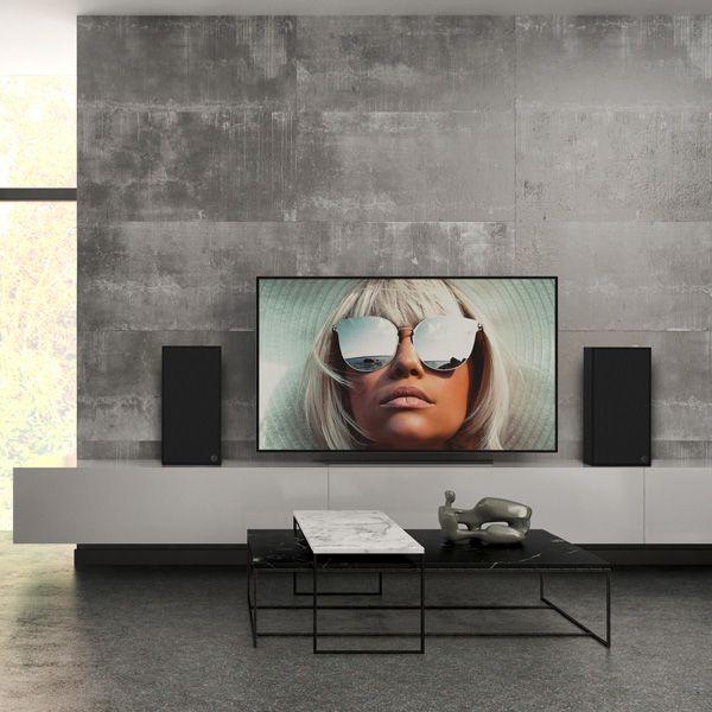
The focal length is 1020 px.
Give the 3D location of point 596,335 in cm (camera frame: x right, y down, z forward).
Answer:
(140, -12, 590)

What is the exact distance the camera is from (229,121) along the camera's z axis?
588 cm

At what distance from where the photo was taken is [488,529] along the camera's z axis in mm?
4359

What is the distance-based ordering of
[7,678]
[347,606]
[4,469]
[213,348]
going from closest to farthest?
[7,678], [347,606], [213,348], [4,469]

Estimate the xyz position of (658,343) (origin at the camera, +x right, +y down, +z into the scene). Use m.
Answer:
(1.75, -0.07, 5.90)

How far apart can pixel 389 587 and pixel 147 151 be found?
9.28 ft

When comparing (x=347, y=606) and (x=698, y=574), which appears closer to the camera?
(x=347, y=606)

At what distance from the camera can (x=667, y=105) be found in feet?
19.5

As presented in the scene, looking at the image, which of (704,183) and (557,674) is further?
(704,183)

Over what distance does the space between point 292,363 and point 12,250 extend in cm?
238

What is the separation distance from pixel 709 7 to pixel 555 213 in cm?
146

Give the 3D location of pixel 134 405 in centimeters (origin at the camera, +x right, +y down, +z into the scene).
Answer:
(-127, 28, 582)

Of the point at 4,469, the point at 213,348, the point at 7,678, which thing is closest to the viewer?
the point at 7,678

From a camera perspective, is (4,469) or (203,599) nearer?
(203,599)

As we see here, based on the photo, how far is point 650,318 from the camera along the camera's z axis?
5.91 metres

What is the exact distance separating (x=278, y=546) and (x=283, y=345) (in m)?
1.59

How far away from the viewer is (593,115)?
233 inches

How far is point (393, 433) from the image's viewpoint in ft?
18.4

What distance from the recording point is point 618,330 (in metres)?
5.90

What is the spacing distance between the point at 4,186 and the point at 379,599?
3.91 meters

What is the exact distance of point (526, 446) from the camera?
5.65 metres

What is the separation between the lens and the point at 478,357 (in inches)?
222

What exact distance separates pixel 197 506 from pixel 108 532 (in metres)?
0.49
